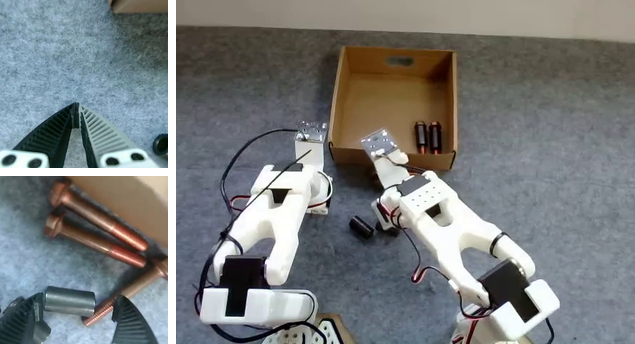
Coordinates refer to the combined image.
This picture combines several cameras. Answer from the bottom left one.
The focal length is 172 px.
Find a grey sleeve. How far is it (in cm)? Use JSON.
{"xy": [69, 301], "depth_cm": 11.0}
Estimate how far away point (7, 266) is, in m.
0.12
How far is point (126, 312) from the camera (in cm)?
9.8
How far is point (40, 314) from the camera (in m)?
0.11
